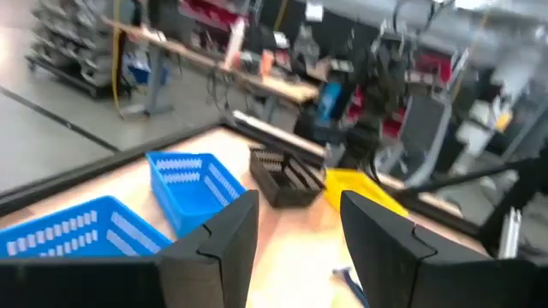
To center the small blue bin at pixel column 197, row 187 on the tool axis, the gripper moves 147 mm to the left and 158 mm down.
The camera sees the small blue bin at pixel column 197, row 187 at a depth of 478 mm.
